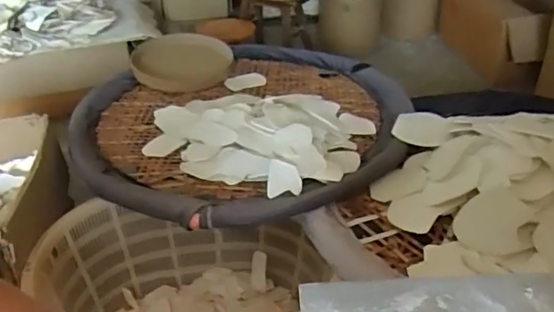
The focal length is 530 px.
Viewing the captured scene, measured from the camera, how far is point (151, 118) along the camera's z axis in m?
1.454

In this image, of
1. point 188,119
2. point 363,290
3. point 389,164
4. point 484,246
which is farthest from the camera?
point 188,119

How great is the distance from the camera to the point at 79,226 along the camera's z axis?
1.149 meters

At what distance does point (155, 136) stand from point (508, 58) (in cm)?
141.3

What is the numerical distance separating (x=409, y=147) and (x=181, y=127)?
0.578 meters

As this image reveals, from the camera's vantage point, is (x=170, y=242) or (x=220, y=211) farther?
(x=170, y=242)

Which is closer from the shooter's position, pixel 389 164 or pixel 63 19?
pixel 389 164

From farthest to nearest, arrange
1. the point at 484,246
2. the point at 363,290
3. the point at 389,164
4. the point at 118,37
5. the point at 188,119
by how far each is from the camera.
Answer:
the point at 118,37, the point at 188,119, the point at 389,164, the point at 484,246, the point at 363,290

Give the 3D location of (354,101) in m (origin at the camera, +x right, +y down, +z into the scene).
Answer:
(0.206, -0.146, 1.422)

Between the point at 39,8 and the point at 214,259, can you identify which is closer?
the point at 214,259

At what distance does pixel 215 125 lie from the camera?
4.356 feet

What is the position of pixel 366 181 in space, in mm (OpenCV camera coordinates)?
(190, 55, 1124)

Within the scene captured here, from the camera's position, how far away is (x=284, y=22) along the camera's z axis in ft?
9.250

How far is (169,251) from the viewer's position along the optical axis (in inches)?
48.30

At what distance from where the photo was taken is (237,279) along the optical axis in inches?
48.40

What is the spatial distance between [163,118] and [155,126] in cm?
3.9

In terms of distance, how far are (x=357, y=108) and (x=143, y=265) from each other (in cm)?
66.9

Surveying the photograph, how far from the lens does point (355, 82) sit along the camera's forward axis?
60.42 inches

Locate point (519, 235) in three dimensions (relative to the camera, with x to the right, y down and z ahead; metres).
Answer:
(0.421, 0.138, 0.924)

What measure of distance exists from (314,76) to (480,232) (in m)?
0.822

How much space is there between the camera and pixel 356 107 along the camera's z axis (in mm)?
1394

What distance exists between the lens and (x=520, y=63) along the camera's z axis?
203.7 cm

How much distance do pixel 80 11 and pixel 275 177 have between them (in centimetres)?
175.6
